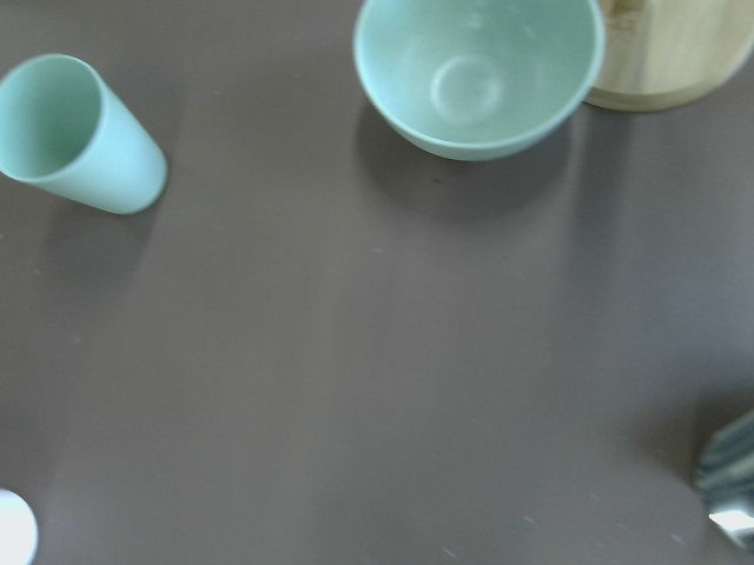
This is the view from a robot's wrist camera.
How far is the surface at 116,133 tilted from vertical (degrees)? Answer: 8 deg.
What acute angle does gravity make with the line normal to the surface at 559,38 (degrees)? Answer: 59 deg.
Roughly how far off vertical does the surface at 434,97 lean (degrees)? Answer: 77 deg.
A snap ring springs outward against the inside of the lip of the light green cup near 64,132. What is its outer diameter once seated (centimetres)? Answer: 7.4 cm.
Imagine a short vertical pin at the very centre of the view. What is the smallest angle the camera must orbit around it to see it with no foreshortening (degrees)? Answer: 75 deg.
